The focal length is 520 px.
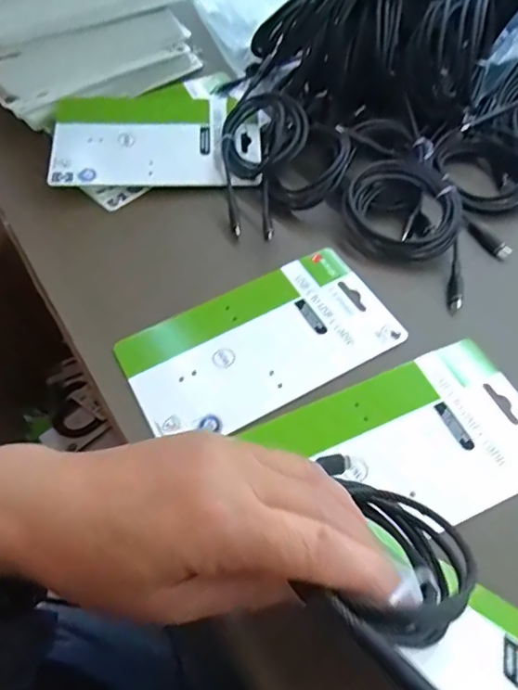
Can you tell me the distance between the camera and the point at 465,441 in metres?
0.311

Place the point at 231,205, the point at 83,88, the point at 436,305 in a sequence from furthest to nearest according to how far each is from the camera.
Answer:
1. the point at 83,88
2. the point at 231,205
3. the point at 436,305

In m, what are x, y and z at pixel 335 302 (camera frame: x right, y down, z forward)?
(0.055, -0.030, 0.371)

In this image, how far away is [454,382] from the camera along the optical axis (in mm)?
334

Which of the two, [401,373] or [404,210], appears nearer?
[401,373]

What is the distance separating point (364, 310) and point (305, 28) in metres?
0.251

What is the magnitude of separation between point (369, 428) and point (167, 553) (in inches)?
7.20

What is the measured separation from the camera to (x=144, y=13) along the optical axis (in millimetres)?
467

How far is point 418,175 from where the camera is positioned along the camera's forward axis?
0.406 metres

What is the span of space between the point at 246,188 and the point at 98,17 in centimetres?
19.5

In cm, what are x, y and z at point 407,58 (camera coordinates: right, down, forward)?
(12.3, -23.6, 42.5)

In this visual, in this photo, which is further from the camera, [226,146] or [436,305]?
[226,146]

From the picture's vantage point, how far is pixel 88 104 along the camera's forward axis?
1.621ft

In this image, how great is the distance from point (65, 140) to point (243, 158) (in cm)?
15.6

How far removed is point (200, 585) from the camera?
0.574ft

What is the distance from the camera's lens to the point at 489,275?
14.73 inches

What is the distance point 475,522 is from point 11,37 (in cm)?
49.6

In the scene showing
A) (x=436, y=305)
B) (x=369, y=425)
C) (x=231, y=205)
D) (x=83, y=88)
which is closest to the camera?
(x=369, y=425)

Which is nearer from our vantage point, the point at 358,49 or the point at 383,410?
the point at 383,410

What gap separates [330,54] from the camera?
43.3 centimetres

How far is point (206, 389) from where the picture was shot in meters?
0.341

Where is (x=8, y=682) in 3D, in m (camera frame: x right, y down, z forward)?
(-0.175, 0.237, 0.362)

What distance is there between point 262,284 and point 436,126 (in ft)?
0.725
